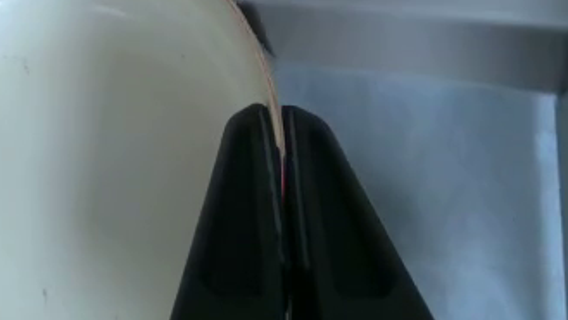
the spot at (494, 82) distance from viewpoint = 74.7 cm
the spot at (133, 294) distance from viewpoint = 15.4 cm
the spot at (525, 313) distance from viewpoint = 87.1 cm
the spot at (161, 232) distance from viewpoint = 15.4 cm
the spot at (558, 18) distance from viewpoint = 47.9 cm
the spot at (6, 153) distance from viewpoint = 16.2 cm
